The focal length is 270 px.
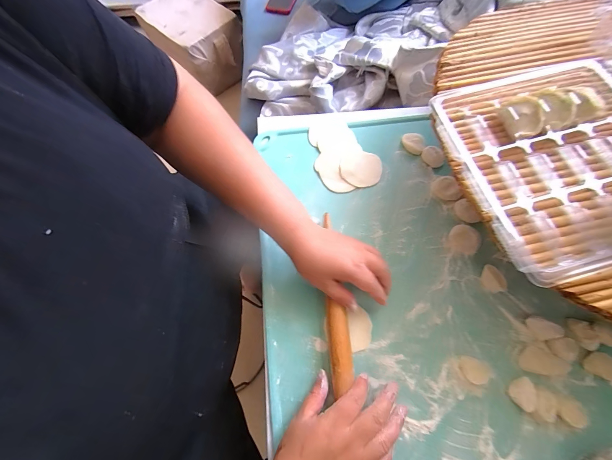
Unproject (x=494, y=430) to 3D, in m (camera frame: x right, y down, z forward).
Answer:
(0.211, 0.224, 0.304)

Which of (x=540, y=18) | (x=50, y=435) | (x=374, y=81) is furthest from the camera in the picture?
(x=374, y=81)

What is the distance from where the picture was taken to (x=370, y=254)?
1.059ft

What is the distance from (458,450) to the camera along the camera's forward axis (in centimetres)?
29.9

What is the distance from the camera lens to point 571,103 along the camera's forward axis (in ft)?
0.925

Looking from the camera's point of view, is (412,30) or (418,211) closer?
(418,211)

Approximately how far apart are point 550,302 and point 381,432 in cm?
27.8

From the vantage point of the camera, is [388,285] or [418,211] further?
[418,211]

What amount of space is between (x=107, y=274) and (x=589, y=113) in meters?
0.465

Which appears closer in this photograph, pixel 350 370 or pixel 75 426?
pixel 75 426

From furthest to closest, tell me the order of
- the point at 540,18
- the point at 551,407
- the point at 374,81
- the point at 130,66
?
the point at 374,81, the point at 540,18, the point at 551,407, the point at 130,66

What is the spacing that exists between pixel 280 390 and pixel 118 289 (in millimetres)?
229

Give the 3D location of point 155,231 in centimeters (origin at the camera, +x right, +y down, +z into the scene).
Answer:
(-11.1, 0.1, 20.1)

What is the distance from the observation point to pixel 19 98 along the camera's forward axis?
0.148m

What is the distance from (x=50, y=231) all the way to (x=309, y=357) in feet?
0.921

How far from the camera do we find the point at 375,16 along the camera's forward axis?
67.0 cm

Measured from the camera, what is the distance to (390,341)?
1.112 feet

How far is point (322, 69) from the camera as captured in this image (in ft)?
1.956

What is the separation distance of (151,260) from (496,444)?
0.400m

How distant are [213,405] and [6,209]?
0.869 ft

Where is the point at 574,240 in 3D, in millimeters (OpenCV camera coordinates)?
(257, 10, 261)

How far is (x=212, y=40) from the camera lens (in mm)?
1035

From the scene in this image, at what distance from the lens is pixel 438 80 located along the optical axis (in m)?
0.339
